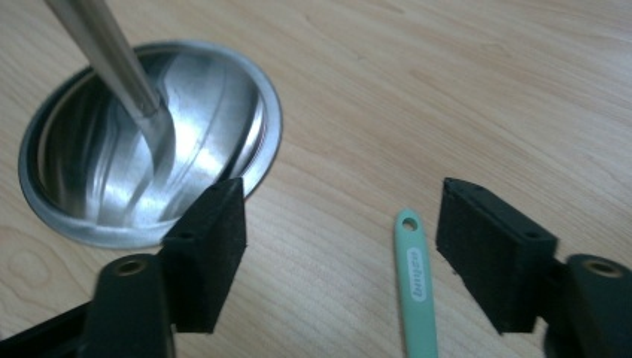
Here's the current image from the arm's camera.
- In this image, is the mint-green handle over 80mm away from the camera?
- Yep.
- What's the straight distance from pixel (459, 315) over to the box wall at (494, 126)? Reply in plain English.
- I don't see the box wall anywhere in the frame.
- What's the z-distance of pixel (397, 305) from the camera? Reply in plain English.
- Close to 149mm.
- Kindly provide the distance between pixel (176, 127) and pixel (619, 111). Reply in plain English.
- 278mm
